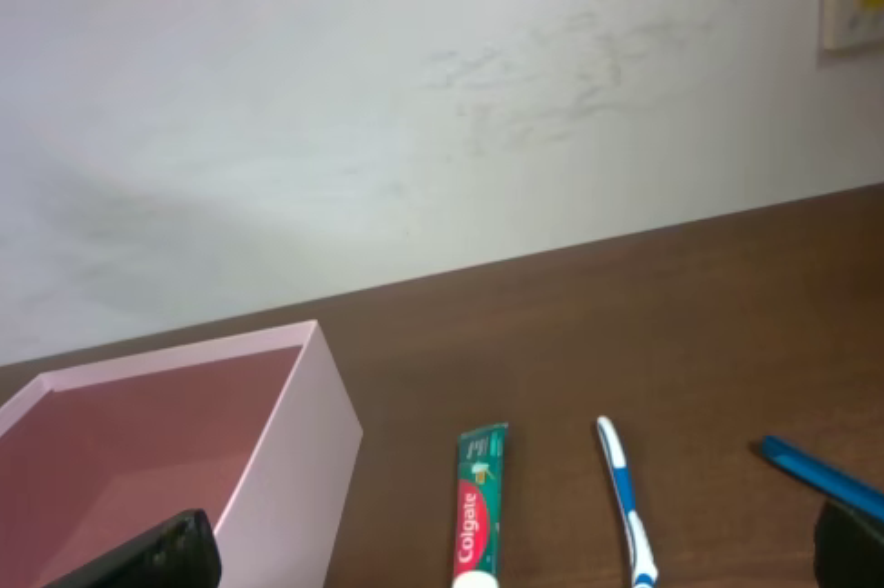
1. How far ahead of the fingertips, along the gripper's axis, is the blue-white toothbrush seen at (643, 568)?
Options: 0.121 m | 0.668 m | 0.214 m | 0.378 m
0.121 m
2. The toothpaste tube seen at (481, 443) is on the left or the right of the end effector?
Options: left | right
left
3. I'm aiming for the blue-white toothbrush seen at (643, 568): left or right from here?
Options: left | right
right
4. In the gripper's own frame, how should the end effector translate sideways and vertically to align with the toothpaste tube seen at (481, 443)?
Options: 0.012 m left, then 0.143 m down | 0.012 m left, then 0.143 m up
0.012 m left, then 0.143 m down
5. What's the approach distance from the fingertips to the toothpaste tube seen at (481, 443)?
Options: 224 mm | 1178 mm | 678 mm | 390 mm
224 mm
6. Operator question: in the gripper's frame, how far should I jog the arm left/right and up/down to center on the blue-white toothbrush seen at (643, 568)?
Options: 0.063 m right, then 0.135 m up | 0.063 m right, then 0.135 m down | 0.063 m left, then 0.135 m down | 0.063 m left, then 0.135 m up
0.063 m right, then 0.135 m down
